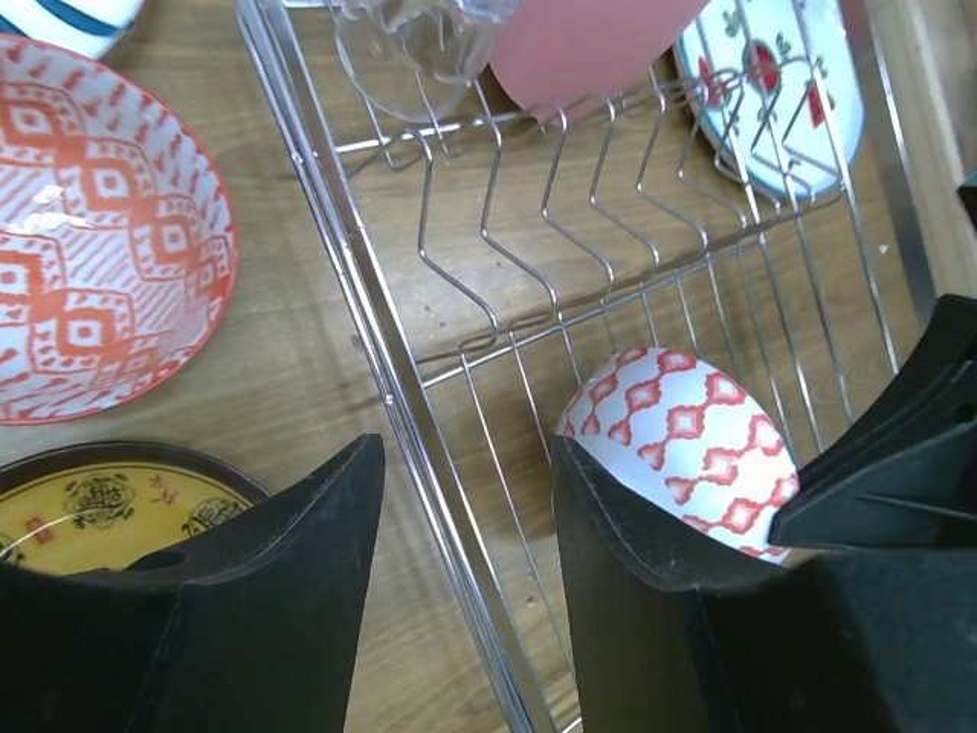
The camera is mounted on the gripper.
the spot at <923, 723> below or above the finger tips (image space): Below.
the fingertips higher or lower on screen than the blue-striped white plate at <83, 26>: Lower.
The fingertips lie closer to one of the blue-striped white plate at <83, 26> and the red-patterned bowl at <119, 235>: the red-patterned bowl.
